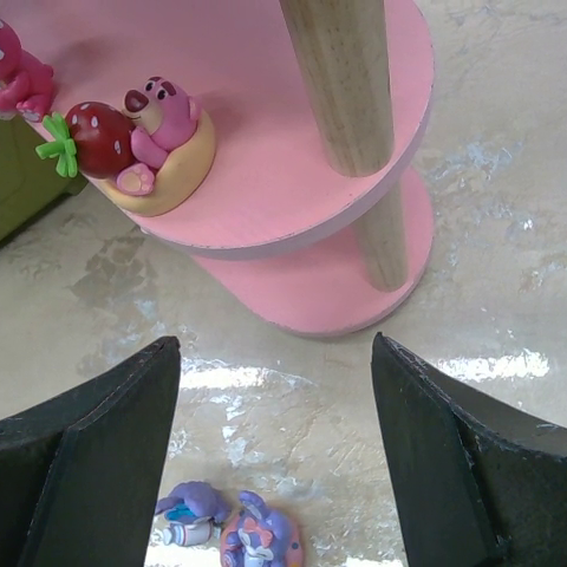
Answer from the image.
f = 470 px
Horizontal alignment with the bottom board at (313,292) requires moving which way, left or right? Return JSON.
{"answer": "right"}
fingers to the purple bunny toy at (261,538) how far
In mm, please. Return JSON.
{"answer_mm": 206}
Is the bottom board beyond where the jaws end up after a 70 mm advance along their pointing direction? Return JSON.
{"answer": true}
